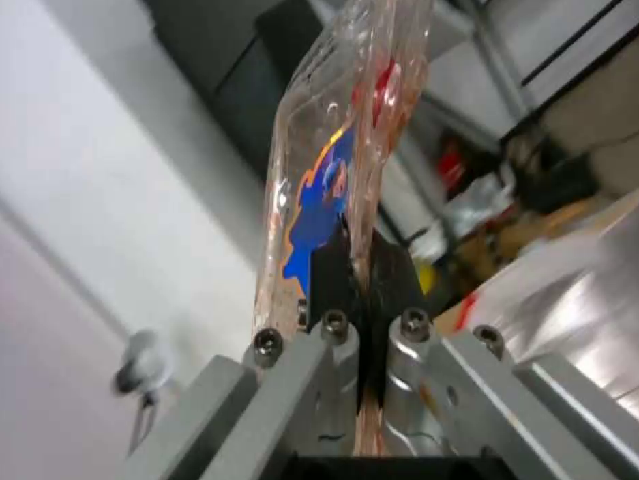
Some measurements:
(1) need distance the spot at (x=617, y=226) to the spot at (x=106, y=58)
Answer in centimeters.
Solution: 89.6 cm.
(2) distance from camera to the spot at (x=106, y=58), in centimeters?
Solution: 72.1 cm.
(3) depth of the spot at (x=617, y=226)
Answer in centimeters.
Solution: 29.5 cm.
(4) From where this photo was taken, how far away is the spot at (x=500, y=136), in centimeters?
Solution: 258.3 cm.
